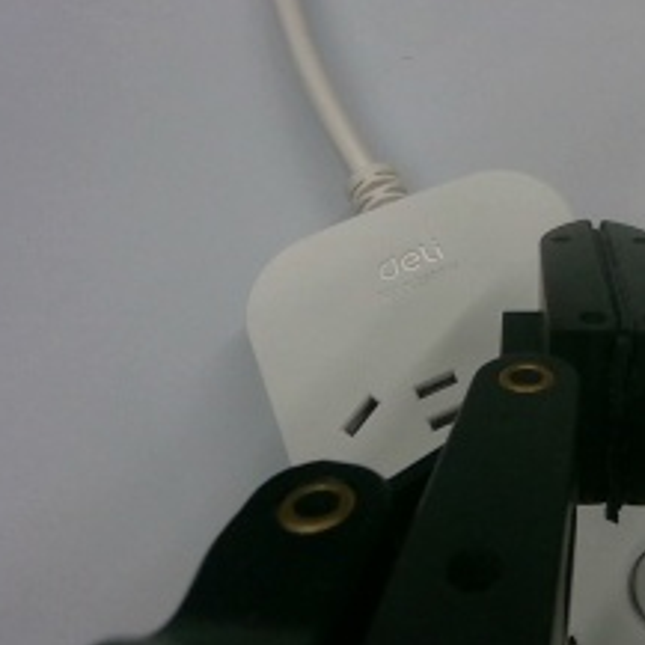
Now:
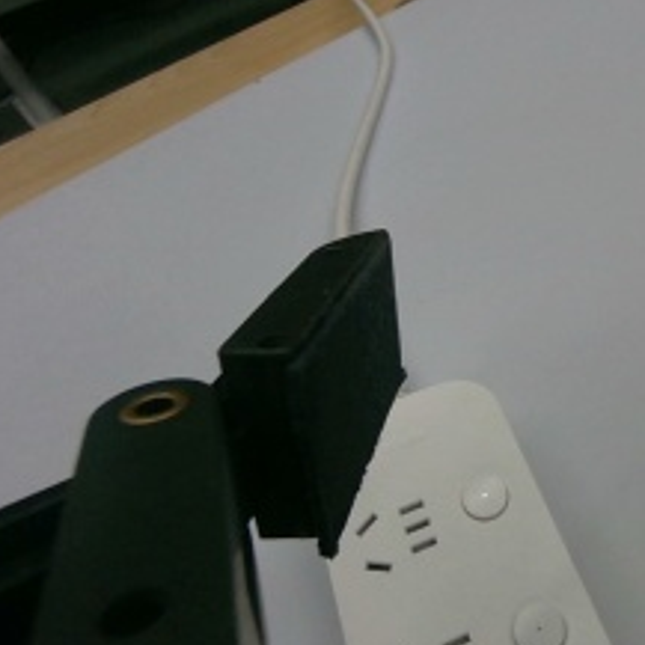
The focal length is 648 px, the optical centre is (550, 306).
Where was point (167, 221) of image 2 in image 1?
out of view
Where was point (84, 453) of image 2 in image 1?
on the gripper
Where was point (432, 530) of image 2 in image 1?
hidden
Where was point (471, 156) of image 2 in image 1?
out of view
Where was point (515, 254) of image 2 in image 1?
out of view
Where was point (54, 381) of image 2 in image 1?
out of view
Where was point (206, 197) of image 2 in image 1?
out of view
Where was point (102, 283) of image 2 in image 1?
out of view
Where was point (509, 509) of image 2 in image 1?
hidden
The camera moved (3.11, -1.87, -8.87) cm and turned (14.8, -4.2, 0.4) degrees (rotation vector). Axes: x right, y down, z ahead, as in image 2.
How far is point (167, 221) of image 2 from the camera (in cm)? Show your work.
Match in image 1: out of view, so can't triangulate
Estimated depth: about 33.5 cm
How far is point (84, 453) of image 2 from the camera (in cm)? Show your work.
Match in image 1: it moves with the camera, so can't triangulate
Estimated depth: about 6.4 cm
